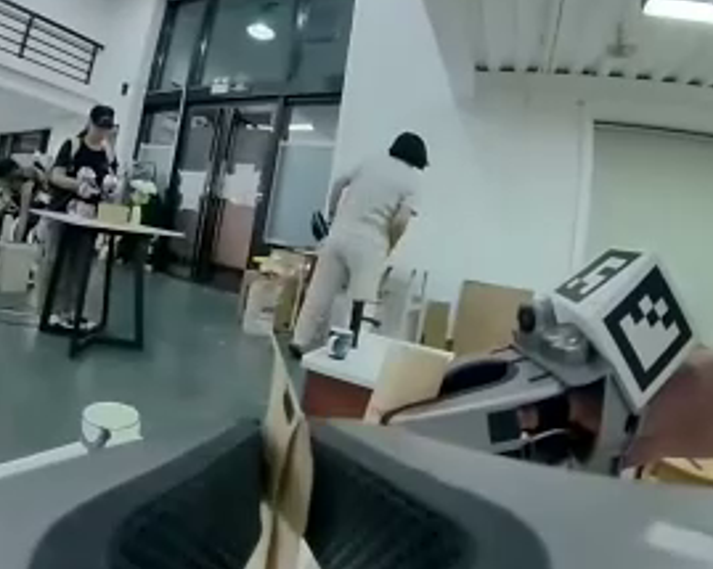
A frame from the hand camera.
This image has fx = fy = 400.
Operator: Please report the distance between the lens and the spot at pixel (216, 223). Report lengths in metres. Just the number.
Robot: 4.96
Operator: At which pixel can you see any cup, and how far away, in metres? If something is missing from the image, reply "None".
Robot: (112, 422), 0.44 m
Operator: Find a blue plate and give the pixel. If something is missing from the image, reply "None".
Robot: None
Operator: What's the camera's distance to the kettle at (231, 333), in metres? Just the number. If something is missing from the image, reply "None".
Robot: None
